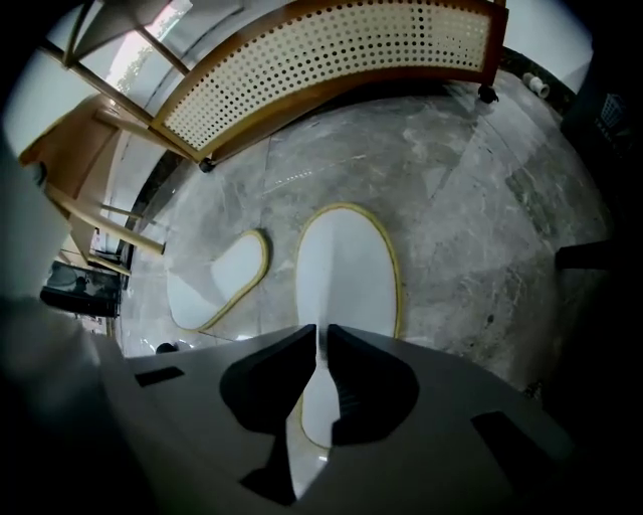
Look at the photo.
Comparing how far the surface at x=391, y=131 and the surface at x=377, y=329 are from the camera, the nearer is the surface at x=377, y=329.
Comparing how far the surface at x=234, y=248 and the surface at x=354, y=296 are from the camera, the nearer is the surface at x=354, y=296.
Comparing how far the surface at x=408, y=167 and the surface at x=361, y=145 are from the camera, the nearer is the surface at x=408, y=167.
